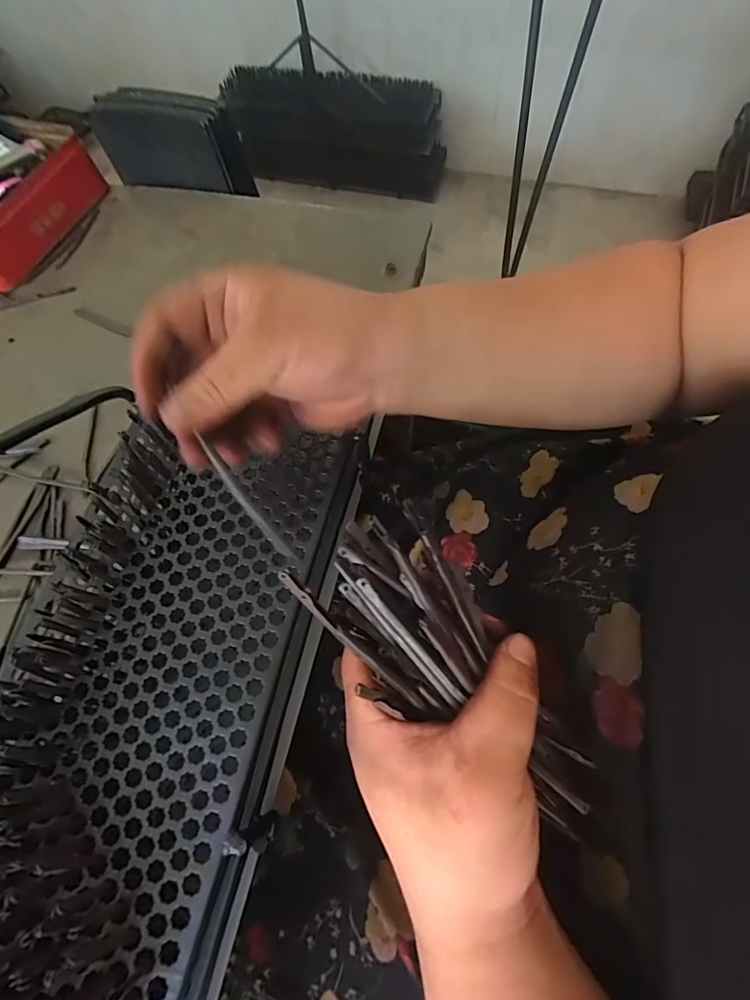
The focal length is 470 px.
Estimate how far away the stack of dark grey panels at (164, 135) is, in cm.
51.7
